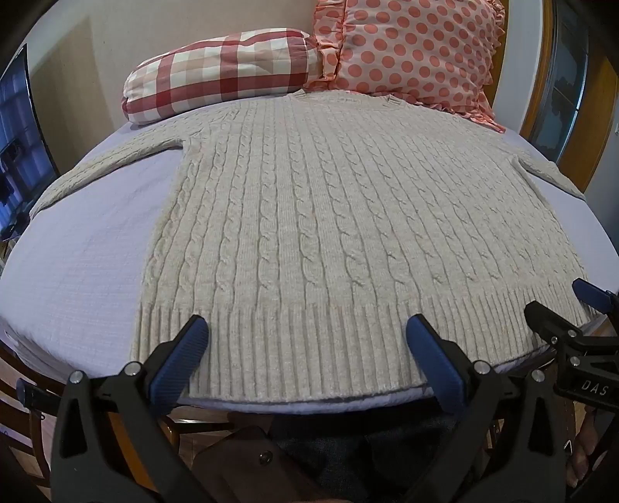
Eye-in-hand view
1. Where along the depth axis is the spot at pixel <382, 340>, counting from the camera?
10.7 cm
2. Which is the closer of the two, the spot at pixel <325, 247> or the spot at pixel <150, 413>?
the spot at pixel <150, 413>
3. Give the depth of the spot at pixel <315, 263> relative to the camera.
13.4 cm
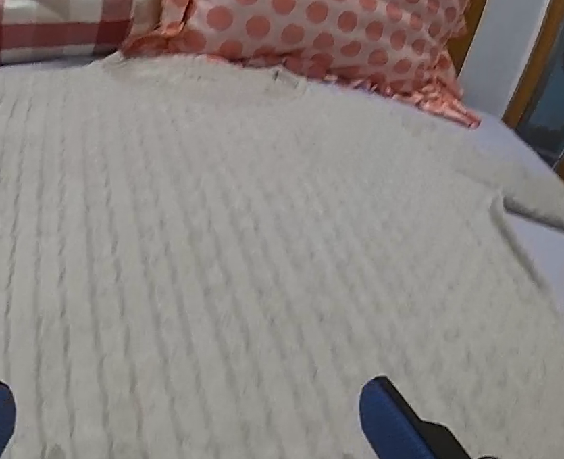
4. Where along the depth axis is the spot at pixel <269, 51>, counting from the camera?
46.5 cm
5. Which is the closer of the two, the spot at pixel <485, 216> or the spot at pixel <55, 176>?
the spot at pixel <55, 176>
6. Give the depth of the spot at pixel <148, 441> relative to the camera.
12.9 cm
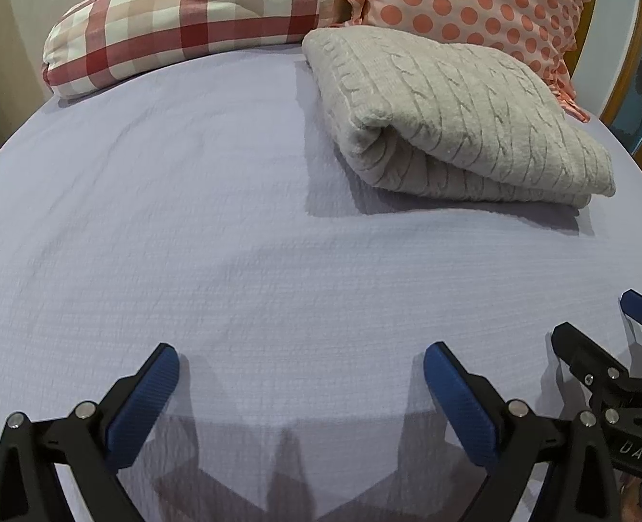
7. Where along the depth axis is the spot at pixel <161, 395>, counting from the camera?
9.0 cm
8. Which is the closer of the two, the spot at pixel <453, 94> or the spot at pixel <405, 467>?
the spot at pixel <405, 467>
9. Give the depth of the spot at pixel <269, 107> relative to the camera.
20.7 cm
